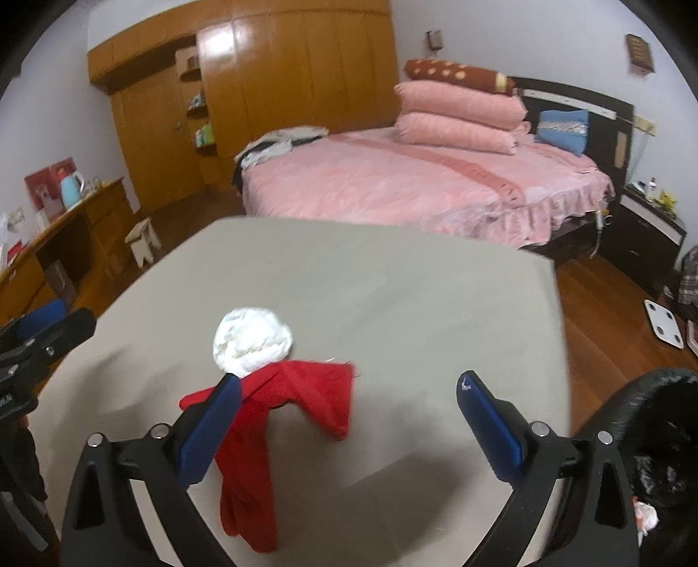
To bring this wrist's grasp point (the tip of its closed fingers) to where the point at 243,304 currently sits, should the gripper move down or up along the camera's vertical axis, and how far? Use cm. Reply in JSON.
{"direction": "up", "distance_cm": 3.0}

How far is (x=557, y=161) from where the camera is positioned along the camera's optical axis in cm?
99.7

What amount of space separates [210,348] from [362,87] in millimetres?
3448

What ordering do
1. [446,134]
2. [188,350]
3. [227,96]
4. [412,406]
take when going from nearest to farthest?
[412,406]
[188,350]
[446,134]
[227,96]

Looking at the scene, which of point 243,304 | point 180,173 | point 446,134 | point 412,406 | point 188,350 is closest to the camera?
point 412,406

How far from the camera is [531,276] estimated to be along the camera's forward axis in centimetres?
26.0

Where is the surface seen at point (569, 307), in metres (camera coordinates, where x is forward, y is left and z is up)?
(0.830, -0.909, -0.039)

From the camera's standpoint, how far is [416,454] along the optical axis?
5.64 inches

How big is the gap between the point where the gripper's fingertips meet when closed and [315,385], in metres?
0.056

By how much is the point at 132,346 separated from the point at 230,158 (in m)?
2.922

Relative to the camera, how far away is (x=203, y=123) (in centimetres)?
221.9

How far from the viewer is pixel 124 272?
4.582ft

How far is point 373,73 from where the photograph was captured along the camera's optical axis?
94.96 inches

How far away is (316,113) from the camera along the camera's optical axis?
2528 mm

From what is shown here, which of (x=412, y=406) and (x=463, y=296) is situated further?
(x=463, y=296)

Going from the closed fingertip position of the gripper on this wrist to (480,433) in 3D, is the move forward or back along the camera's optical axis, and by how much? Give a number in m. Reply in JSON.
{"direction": "back", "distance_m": 0.050}

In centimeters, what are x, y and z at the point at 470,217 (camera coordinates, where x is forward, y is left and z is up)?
(61.6, -31.2, 20.7)

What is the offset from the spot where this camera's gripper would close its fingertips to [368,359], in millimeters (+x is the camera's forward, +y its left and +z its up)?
(76, -14, -11)

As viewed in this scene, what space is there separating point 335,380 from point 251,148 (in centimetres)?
163.4

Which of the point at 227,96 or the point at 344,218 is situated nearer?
the point at 344,218

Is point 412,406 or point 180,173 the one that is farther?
point 180,173

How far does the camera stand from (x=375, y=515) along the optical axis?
0.116 metres

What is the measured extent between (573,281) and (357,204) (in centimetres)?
111.4

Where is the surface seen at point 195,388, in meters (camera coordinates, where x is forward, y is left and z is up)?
(0.193, 0.132, -0.077)

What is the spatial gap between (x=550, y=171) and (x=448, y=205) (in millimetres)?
777

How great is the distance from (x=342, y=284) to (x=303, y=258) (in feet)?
0.252

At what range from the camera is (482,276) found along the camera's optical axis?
26.8 centimetres
